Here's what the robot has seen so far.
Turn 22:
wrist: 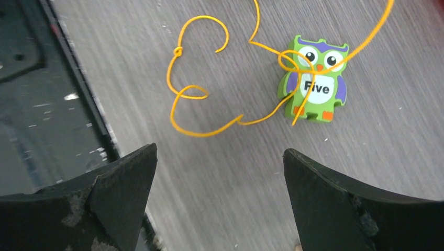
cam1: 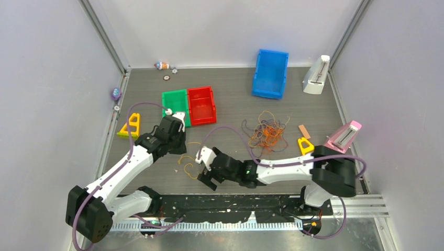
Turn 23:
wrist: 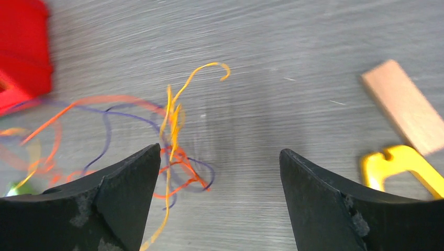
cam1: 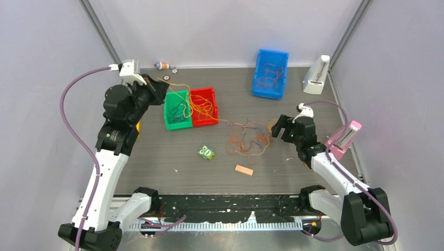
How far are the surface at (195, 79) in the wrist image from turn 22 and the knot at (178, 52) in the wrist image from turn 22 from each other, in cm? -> about 2.9cm
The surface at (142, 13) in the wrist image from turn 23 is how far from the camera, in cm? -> about 28.3cm
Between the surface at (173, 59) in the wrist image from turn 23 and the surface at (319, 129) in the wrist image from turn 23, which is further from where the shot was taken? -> the surface at (173, 59) in the wrist image from turn 23
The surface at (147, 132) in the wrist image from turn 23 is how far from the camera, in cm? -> about 26.5cm
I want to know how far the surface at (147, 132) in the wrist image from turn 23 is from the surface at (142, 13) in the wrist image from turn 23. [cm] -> about 15.1cm
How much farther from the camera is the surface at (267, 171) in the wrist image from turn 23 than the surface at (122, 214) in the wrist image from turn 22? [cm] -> 11.7cm
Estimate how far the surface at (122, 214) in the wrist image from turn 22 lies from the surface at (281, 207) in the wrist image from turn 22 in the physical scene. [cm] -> about 14.5cm
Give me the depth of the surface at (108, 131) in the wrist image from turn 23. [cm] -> about 28.5cm
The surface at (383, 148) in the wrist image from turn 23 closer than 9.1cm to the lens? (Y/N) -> N
